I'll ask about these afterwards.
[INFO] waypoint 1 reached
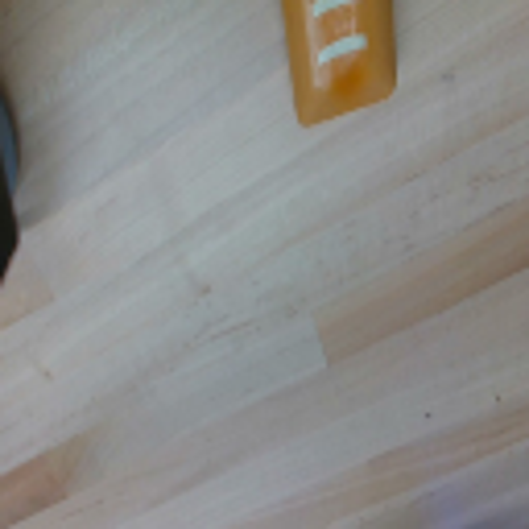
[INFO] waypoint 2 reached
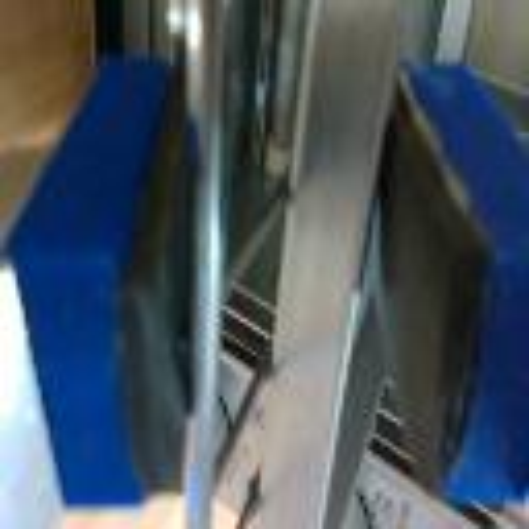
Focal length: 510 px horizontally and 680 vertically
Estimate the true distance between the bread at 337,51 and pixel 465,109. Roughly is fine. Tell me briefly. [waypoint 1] Just about 7 centimeters.
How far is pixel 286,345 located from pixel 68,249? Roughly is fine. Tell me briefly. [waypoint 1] Close to 13 centimeters.
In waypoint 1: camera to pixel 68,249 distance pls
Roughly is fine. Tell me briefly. About 28 centimeters from the camera.
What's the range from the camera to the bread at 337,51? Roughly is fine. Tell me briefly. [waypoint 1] Roughly 23 centimeters from the viewpoint.
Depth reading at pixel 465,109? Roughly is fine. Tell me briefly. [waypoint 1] 25 centimeters.
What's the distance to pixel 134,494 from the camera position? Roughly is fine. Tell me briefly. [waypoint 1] About 35 centimeters from the camera.
